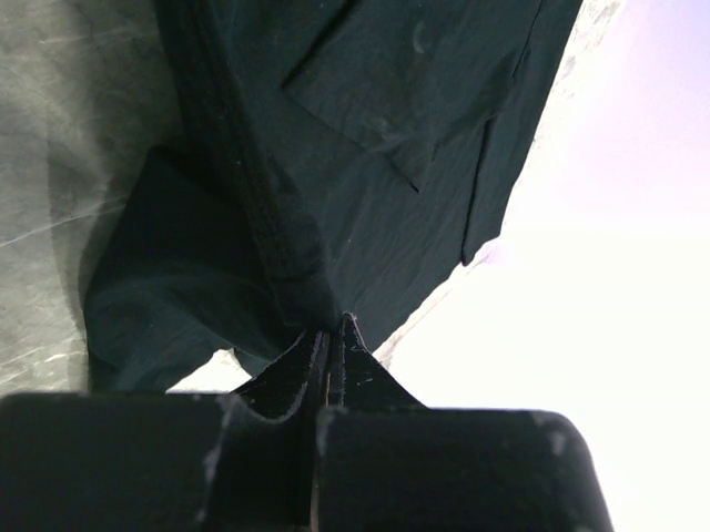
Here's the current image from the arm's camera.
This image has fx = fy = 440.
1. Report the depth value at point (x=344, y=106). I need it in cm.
Roughly 22.8 centimetres
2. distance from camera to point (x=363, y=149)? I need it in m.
Roughly 0.272 metres
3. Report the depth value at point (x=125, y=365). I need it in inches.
Roughly 9.2 inches
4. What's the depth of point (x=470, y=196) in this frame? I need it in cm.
Roughly 52.2 centimetres
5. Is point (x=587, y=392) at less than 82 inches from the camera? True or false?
True
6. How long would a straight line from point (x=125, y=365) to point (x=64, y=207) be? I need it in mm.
Roughly 106 millimetres
